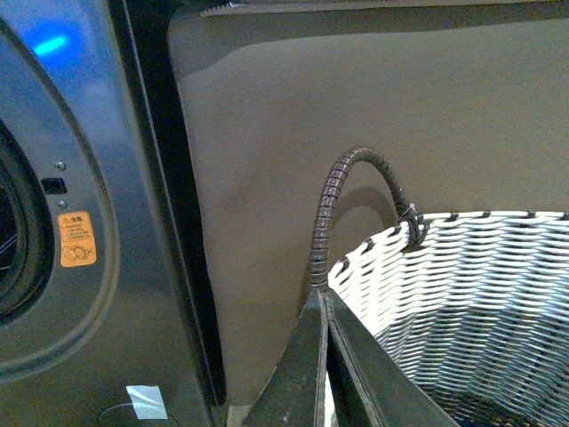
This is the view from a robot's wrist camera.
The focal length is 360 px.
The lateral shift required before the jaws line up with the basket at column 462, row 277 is 0.165 meters to the right.
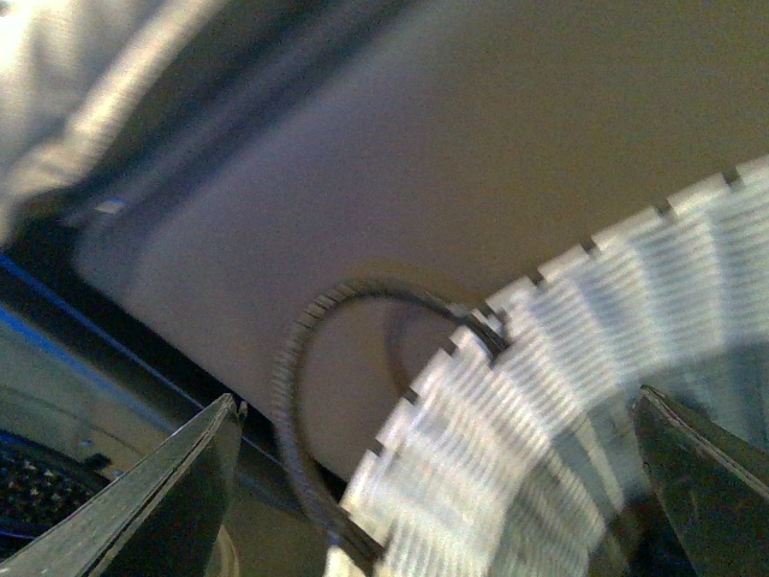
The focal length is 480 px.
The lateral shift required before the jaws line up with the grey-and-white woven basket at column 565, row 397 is 0.109 meters to the right.
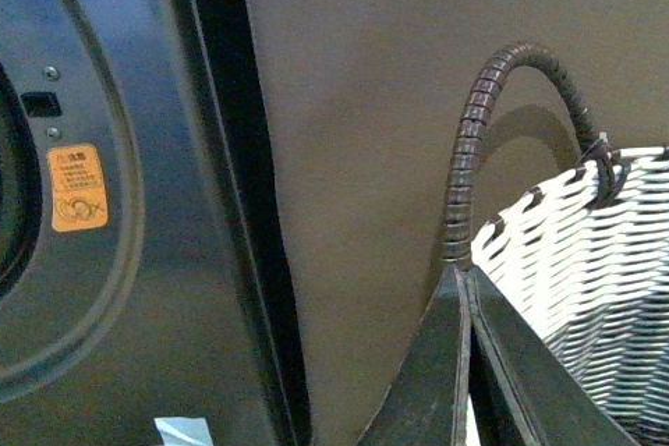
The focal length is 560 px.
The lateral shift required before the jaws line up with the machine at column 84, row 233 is 0.203 meters to the left.
